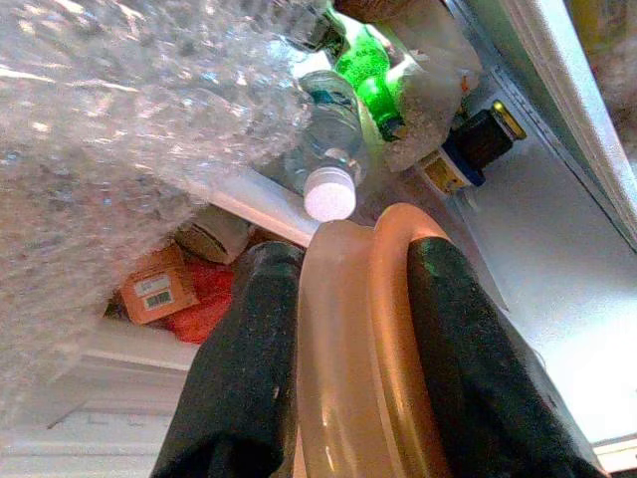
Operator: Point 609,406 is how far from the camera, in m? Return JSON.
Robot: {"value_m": 0.421}
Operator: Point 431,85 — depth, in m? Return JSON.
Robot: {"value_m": 0.455}
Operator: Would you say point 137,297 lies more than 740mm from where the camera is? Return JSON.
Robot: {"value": false}
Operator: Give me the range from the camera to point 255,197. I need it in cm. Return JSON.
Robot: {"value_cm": 21.3}
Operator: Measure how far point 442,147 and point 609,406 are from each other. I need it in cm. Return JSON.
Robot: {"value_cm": 34.0}
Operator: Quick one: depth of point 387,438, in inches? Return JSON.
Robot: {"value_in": 2.4}
